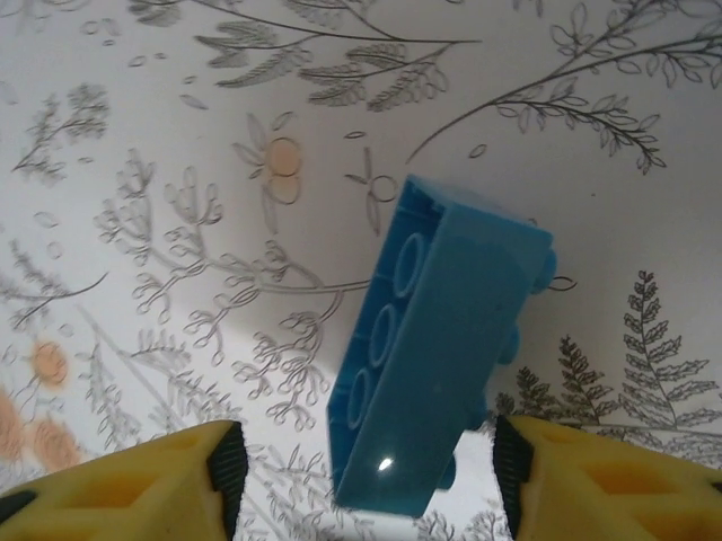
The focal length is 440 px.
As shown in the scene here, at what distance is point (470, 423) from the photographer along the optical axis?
0.272 ft

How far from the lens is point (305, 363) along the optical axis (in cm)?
12.6

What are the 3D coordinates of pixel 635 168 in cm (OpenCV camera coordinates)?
(5.4, -2.0, 8.7)

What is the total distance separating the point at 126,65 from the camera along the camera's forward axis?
0.431 feet

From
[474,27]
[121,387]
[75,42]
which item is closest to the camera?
[474,27]

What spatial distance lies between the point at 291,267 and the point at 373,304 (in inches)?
1.22

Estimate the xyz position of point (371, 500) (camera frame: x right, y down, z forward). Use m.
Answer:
(0.001, 0.045, 0.085)

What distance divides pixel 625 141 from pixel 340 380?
8.2 centimetres

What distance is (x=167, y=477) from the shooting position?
6.7 centimetres

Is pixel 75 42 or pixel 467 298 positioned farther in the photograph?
pixel 75 42

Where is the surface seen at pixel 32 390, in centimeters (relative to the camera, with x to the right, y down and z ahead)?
(-13.8, 5.0, 18.1)

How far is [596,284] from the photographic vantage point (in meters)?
0.094

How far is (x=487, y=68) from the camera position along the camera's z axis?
0.094 m

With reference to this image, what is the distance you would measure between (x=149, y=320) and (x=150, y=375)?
20mm

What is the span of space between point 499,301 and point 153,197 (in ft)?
0.368

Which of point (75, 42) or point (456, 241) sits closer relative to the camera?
point (456, 241)

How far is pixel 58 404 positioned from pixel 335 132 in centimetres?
16.0

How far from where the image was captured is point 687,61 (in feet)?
0.267

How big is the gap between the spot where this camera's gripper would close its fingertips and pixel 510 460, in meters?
0.028

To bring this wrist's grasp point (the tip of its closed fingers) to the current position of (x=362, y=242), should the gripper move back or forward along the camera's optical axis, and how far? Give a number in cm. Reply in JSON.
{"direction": "forward", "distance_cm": 2.0}

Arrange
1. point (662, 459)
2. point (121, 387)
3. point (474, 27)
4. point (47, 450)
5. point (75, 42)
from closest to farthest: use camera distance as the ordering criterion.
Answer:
1. point (662, 459)
2. point (474, 27)
3. point (75, 42)
4. point (121, 387)
5. point (47, 450)

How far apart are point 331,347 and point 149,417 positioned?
0.082 metres

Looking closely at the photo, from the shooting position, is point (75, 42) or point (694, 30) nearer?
point (694, 30)

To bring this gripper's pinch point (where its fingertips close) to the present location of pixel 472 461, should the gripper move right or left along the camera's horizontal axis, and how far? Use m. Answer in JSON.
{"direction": "right", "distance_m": 0.026}

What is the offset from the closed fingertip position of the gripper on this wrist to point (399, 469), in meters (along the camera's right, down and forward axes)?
(0.006, 0.002, -0.010)

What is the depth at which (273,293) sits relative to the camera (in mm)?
126

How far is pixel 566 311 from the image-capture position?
0.097 metres
